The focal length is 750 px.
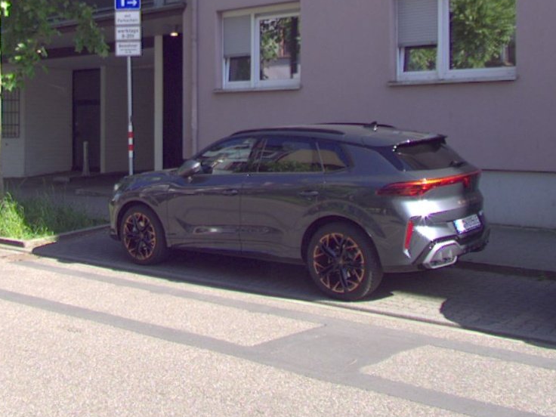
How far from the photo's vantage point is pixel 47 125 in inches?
870

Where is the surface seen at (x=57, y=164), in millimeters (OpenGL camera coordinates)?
(-6775, 1265, -22529)

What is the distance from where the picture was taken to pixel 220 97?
44.1 ft

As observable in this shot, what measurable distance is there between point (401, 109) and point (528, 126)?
1786mm

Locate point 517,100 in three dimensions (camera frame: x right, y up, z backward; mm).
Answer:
(3140, 1435, -10652)

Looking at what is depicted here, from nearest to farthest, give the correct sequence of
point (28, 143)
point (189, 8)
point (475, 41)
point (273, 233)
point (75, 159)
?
point (273, 233)
point (189, 8)
point (475, 41)
point (28, 143)
point (75, 159)

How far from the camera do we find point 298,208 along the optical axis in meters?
7.46

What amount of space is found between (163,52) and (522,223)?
9187 mm

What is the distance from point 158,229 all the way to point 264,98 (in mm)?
4869

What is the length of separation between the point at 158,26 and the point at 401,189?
30.4 feet

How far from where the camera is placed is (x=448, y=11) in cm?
1130

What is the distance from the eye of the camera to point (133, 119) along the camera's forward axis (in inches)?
897

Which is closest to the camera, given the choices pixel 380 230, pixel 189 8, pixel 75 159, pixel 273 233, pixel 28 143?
pixel 380 230

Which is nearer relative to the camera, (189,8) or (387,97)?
(387,97)

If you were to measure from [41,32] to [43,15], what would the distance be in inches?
32.7

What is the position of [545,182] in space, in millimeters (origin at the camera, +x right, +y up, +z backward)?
(3427, 374, -10594)

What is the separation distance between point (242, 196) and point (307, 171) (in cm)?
106

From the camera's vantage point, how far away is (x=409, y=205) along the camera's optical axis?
7.04m

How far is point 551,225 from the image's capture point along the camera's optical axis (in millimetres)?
10613

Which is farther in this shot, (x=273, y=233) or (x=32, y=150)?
(x=32, y=150)

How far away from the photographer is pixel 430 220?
22.8ft

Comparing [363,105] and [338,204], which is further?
[363,105]

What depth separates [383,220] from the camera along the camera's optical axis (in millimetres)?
6970
